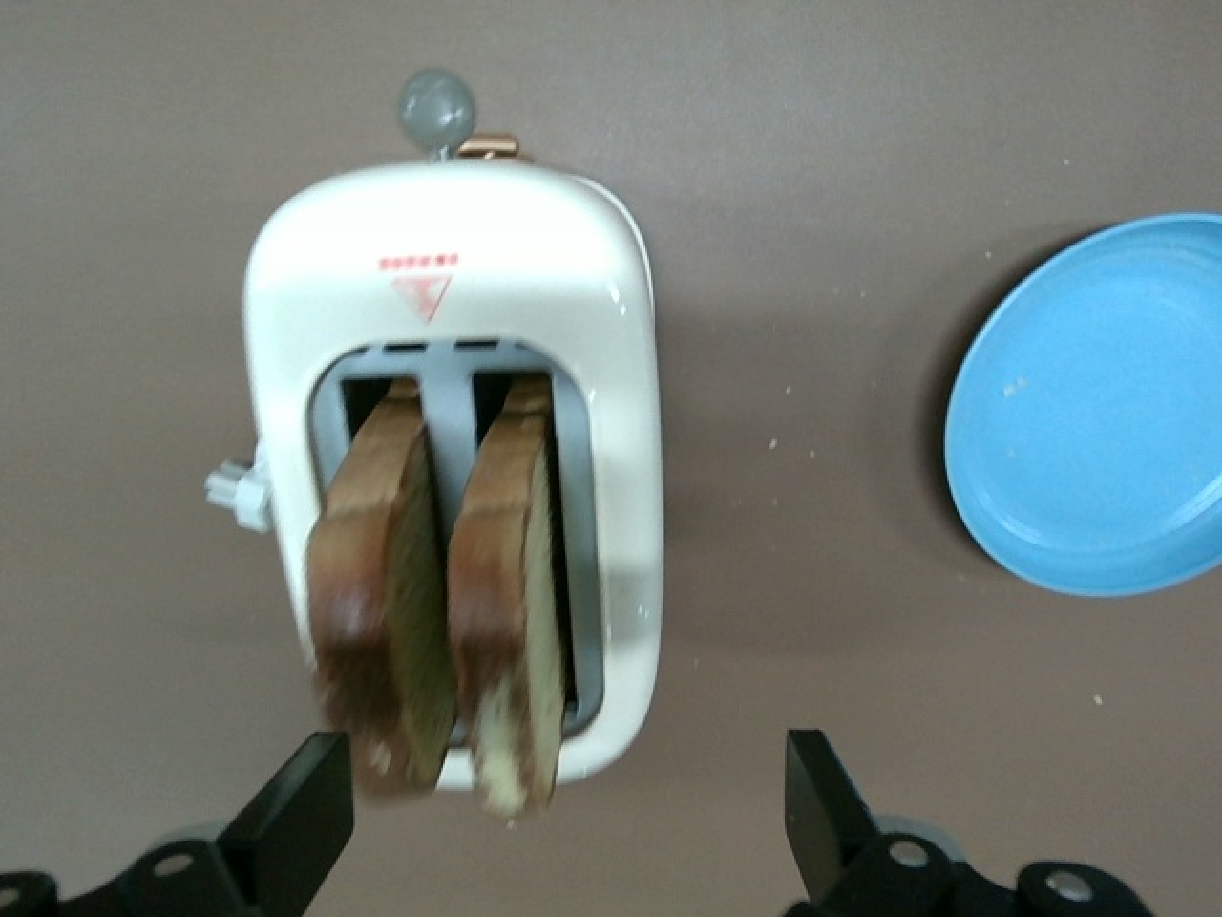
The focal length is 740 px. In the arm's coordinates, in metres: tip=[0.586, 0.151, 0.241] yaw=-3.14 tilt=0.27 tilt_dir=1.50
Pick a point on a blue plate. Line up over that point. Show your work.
Blue plate: at (1098, 411)
Spot straight below the gripper: (590, 564)
Gap right in the image ≈ 0.259 m
Gap up in the image ≈ 0.005 m
Image right, in the arm's axes = (cos(yaw), sin(yaw)) = (cos(-3.14), sin(-3.14)) = (-1.000, -0.002)
Image up, in the arm's axes = (-sin(yaw), cos(yaw)) = (0.002, -1.000)
Move = gap right × image right + gap up × image up = 0.259 × (-1.000, -0.002) + 0.005 × (0.002, -1.000) = (-0.259, -0.006) m
Target = tip + move = (0.586, 0.151) + (-0.259, -0.006) = (0.327, 0.145) m
Distance to move = √((-0.259)² + (-0.006)²) = 0.259 m
Lined up already (within 0.02 m)? 0.259 ≥ 0.02, so no
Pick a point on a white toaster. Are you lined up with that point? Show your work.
White toaster: at (461, 232)
Spot straight below the gripper: (590, 564)
Gap right in the image ≈ -0.034 m
Gap up in the image ≈ 0.105 m
Image right, in the arm's axes = (cos(yaw), sin(yaw)) = (cos(-3.14), sin(-3.14)) = (-1.000, -0.002)
Image up, in the arm's axes = (-sin(yaw), cos(yaw)) = (0.002, -1.000)
Move = gap right × image right + gap up × image up = -0.034 × (-1.000, -0.002) + 0.105 × (0.002, -1.000) = (0.034, -0.105) m
Target = tip + move = (0.586, 0.151) + (0.034, -0.105) = (0.620, 0.046) m
Distance to move = √(0.034² + (-0.105)²) = 0.110 m
Lined up (within 0.02 m)? 0.110 ≥ 0.02, so no
